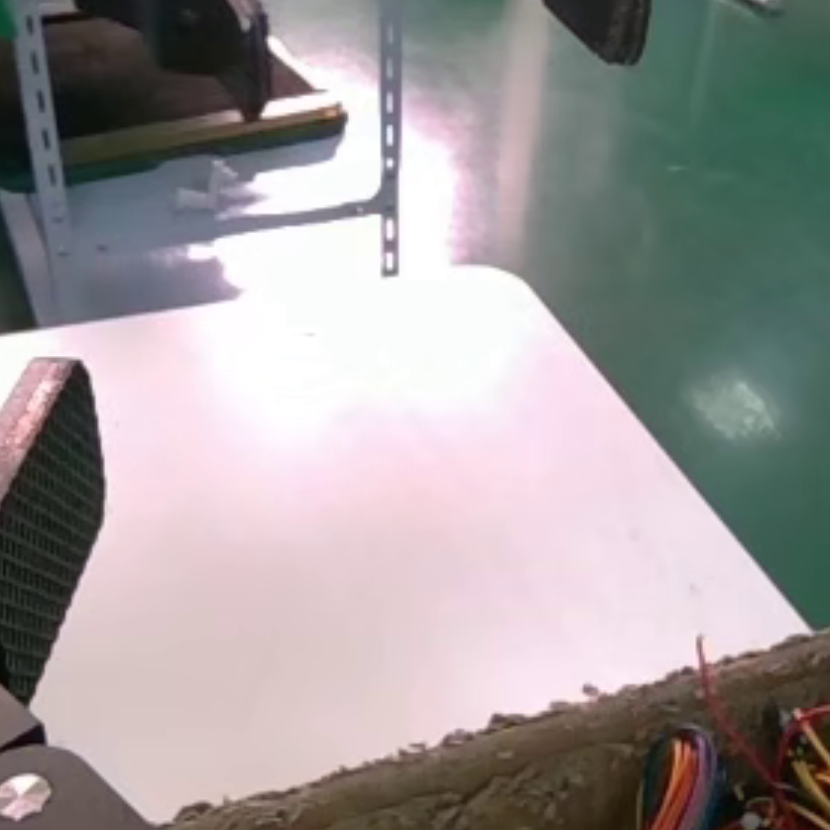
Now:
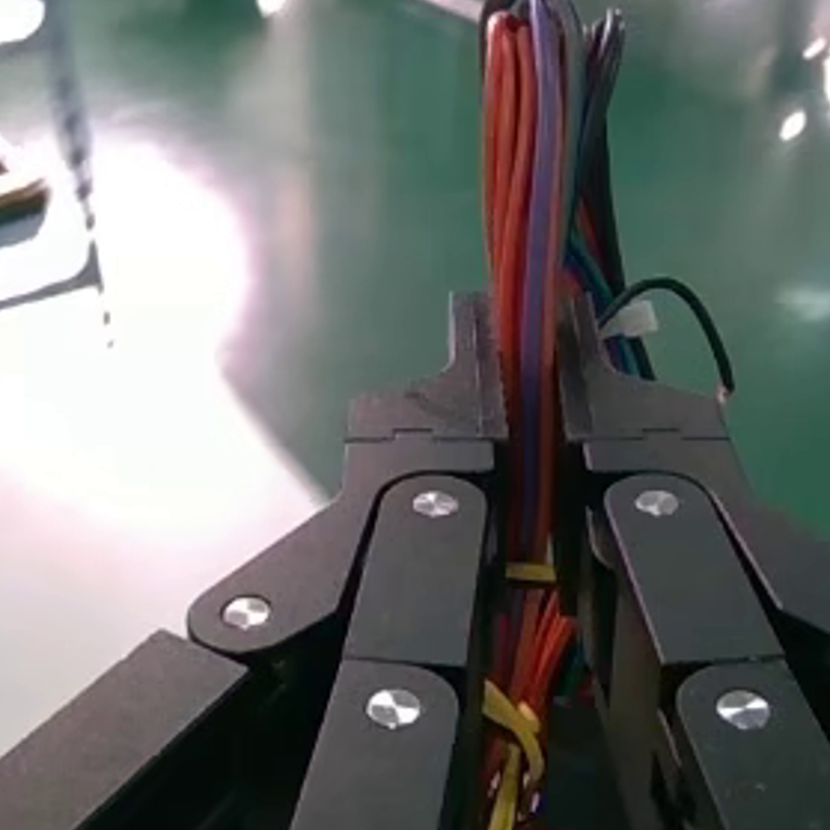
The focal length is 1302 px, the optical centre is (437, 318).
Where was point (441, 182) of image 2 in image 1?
[704, 156]
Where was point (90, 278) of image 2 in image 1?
[383, 204]
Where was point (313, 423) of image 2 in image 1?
hidden
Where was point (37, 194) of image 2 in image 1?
[336, 117]
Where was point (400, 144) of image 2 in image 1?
[663, 112]
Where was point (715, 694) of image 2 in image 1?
on the gripper
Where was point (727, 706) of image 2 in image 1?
on the gripper
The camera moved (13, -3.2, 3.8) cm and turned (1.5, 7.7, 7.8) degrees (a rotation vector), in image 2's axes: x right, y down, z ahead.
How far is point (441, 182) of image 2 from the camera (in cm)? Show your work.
Match in image 1: (704, 156)
Lens distortion: small
With the camera's turn undone = (704, 156) rotated by (-1.5, -7.7, -7.8) degrees = (504, 171)
Disparity in x = 504 - 441 = 63 px
Pixels from centre = 504 - 437 = 67 px
Depth = (focal length * move right - pixels from centre * move ahead) / disparity = (1302 * 13 - 67 * 3.8) / 63 = (16926 - 254.6) / 63 = 16671.4 / 63 = 264.6 cm
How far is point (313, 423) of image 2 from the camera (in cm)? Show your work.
Match in image 1: hidden, so can't triangulate
Estimated depth ≈ 197.3 cm
